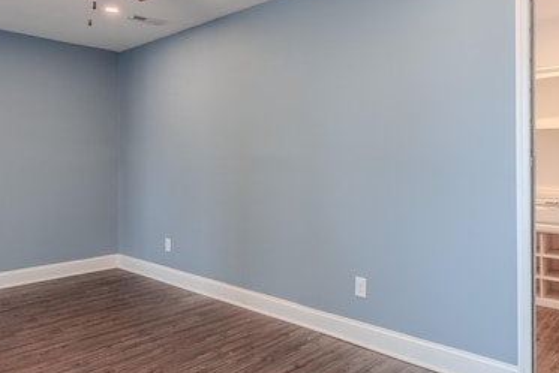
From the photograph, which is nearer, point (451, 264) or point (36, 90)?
point (451, 264)

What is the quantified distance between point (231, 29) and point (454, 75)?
7.05 feet

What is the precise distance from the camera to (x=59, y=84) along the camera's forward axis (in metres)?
4.85

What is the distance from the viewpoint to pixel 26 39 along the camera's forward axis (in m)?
4.58

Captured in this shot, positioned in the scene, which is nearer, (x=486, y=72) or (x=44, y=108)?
(x=486, y=72)

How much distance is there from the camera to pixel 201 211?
434 cm

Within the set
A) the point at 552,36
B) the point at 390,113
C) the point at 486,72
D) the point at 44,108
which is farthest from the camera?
the point at 44,108

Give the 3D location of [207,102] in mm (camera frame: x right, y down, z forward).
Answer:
(-689, -817, 4221)

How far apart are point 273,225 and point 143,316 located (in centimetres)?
130

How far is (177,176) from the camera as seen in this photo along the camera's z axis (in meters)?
4.58

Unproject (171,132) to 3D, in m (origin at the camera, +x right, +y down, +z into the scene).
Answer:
(-1.13, -0.58, 4.63)

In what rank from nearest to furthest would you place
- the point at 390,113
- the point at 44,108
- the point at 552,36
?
1. the point at 390,113
2. the point at 552,36
3. the point at 44,108

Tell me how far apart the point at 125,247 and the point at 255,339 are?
2.68 metres

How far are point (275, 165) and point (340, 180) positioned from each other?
68cm

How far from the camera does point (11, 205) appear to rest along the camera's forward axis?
459cm

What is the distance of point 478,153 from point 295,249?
5.21 feet

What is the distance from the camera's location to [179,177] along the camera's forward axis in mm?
4564

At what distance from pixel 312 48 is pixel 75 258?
3581 mm

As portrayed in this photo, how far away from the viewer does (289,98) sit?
3.52m

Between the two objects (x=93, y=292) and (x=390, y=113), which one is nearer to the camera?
(x=390, y=113)

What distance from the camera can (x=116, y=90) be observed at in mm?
5310

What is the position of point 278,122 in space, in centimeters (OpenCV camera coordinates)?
(-1, -54, 362)

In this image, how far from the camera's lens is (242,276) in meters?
3.96
